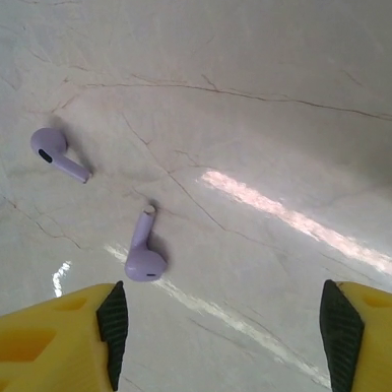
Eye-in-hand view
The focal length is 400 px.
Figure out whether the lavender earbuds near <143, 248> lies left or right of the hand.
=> left
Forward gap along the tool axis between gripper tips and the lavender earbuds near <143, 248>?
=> 6.4 centimeters
